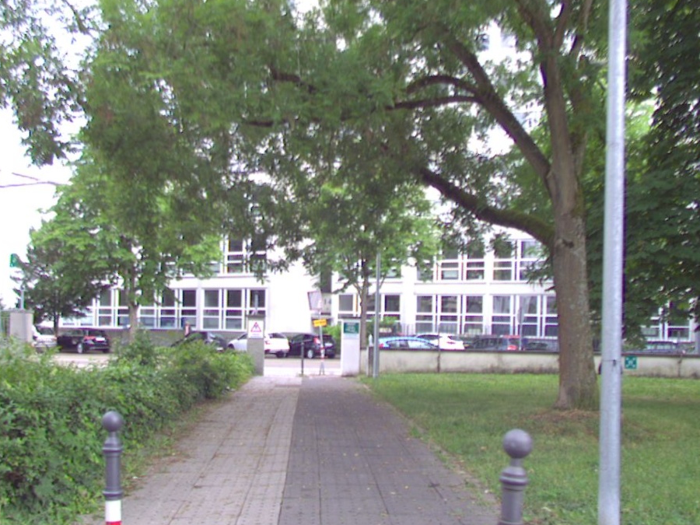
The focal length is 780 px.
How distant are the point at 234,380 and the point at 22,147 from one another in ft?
37.3

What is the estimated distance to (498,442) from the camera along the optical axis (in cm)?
860

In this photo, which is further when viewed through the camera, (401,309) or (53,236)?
(401,309)

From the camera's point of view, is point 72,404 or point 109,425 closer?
point 72,404

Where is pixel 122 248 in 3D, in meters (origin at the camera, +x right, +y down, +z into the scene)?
(-12.22, -0.74, 40.97)

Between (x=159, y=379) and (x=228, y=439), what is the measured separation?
1.45 meters

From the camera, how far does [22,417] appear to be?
16.5ft

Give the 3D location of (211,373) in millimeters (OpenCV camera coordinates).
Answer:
(-2600, 2030, 14280)

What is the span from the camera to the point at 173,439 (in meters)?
8.26

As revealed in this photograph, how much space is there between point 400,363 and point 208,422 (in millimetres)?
15149

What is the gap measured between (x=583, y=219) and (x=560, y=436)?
3202 mm

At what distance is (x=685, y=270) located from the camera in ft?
48.7

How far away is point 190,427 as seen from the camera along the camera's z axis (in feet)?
29.9

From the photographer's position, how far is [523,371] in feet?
81.3

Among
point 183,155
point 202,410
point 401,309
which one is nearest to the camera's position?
point 183,155

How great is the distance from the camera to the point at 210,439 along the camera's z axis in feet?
27.4

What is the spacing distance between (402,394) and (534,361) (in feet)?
37.6

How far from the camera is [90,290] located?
46.5 meters

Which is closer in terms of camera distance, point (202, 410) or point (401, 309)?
point (202, 410)

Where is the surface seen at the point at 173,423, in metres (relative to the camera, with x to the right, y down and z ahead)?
(-2.18, 1.93, 9.30)

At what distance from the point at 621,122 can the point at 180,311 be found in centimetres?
5143

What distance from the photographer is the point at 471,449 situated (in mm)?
8076

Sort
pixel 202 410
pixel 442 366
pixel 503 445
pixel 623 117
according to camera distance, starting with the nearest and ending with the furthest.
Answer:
pixel 623 117
pixel 503 445
pixel 202 410
pixel 442 366
